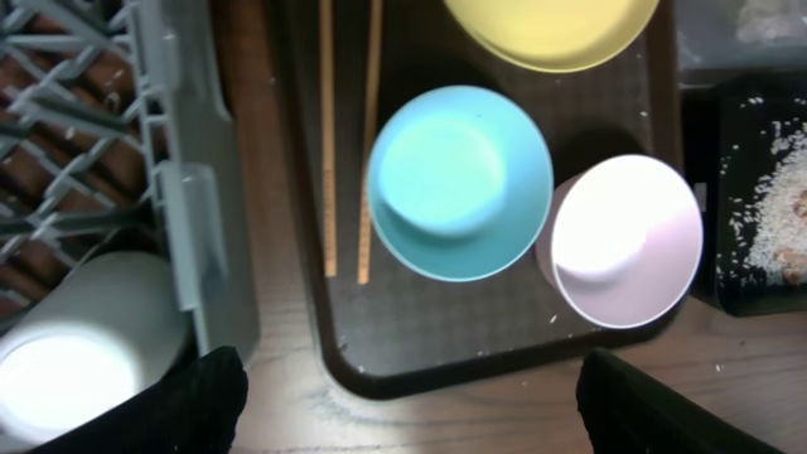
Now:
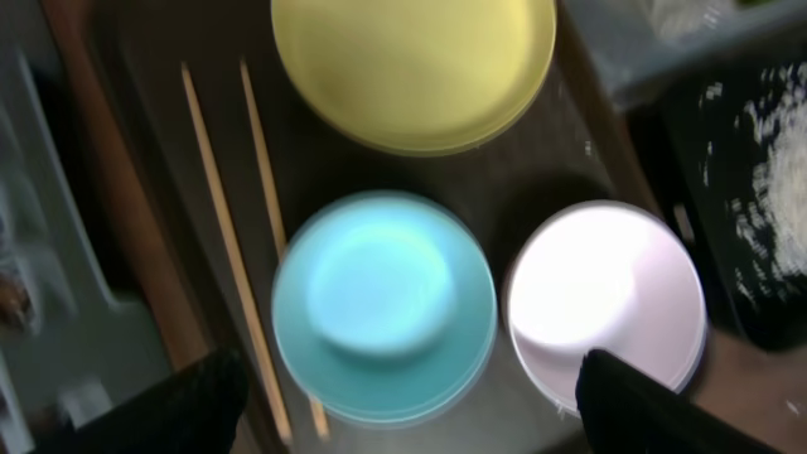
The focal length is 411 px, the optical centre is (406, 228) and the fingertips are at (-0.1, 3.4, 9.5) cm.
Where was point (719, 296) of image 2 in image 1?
[706, 267]
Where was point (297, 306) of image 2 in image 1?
[376, 168]
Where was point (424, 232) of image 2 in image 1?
[502, 135]
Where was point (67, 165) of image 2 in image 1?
out of view
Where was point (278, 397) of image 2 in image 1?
[333, 242]
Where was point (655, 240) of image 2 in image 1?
[680, 203]
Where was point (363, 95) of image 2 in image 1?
out of view
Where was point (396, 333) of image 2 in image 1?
[445, 219]
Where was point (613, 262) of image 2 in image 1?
[635, 217]
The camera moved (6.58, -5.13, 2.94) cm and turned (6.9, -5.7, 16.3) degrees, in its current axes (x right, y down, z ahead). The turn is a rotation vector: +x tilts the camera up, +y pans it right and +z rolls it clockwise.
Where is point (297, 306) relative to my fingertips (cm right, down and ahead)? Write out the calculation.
Same point in image 1: (376, 168)
Lens distortion: small
Corrected for the turn = (376, 168) rotated by (-6.9, 5.7, -16.3) degrees = (408, 222)
Parallax in x = 408 - 297 = 111 px
Pixels from centre = 408 - 406 = 2 px
Depth = (focal length * move right - pixels from centre * move ahead) / parallax = (411 * 6.58 - 2 * 2.94) / 111 = (2704.38 - 5.88) / 111 = 2698.5 / 111 = 24.3 cm
Right of the camera = (x - centre x) * depth / focal length = (297 - 406) * 24.3 / 411 = -6.4 cm
Down from the camera = (y - centre y) * depth / focal length = (306 - 228) * 24.3 / 411 = 4.6 cm
Offset = (right, down, depth) - fingertips = (-6.4, 4.6, 24.3) - (-0.1, 3.4, 9.5) = (-6.3, 1.2, 14.8) cm
Between the fingers? no
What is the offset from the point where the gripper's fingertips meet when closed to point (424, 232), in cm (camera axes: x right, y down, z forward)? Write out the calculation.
Same point in image 1: (502, 135)
Lens distortion: small
Corrected for the turn = (502, 135) rotated by (-6.9, 5.7, -16.3) degrees = (520, 155)
Parallax in x = 520 - 424 = 96 px
Pixels from centre = 520 - 406 = 114 px
Depth = (focal length * move right - pixels from centre * move ahead) / parallax = (411 * 6.58 - 114 * 2.94) / 96 = (2704.38 - 335.16) / 96 = 2369.22 / 96 = 24.7 cm
Right of the camera = (x - centre x) * depth / focal length = (424 - 406) * 24.7 / 411 = 1.1 cm
Down from the camera = (y - centre y) * depth / focal length = (232 - 228) * 24.7 / 411 = 0.2 cm
Offset = (right, down, depth) - fingertips = (1.1, 0.2, 24.7) - (-0.1, 3.4, 9.5) = (1.2, -3.2, 15.2) cm
Between the fingers? no
